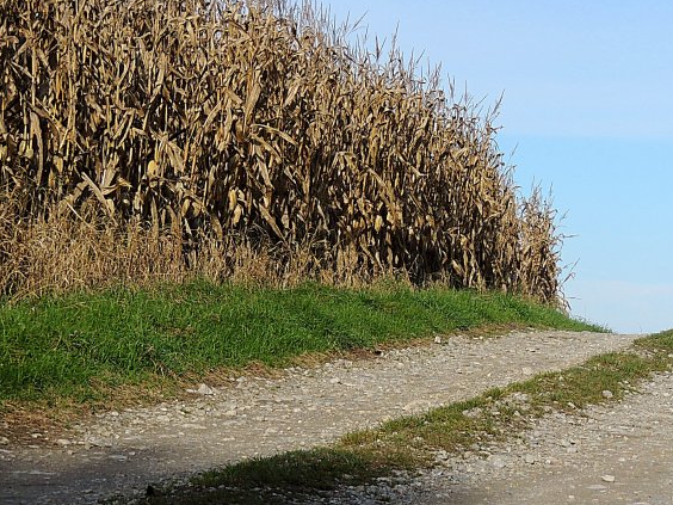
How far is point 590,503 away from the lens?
735cm

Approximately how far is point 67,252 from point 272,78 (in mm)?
6108

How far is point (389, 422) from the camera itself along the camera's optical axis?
961 cm

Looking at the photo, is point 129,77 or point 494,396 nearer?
point 494,396

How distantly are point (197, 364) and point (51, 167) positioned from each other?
4.77m

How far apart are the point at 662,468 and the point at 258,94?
10397 millimetres

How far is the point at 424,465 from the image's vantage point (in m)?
8.33

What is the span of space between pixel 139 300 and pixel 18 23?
14.7 ft

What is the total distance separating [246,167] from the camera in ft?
56.2

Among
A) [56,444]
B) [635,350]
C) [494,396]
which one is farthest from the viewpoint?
[635,350]

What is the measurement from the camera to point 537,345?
1678 centimetres

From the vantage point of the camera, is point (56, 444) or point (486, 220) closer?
point (56, 444)

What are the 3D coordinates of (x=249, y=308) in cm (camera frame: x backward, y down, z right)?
(-1369, 70, -106)

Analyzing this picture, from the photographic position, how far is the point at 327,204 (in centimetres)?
1933

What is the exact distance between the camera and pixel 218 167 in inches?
657

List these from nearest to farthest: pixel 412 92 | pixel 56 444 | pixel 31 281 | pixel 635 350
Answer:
pixel 56 444, pixel 31 281, pixel 635 350, pixel 412 92

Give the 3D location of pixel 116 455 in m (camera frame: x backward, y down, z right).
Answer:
(-8.55, 1.56, -1.69)

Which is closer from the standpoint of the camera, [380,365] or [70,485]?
[70,485]

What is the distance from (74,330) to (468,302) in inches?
375

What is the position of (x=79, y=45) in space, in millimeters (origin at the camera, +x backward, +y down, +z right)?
(-15394, -2797, -3480)

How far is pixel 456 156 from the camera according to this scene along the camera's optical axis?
23396 mm

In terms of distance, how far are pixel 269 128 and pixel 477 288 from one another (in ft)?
25.6

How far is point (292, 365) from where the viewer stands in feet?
41.9
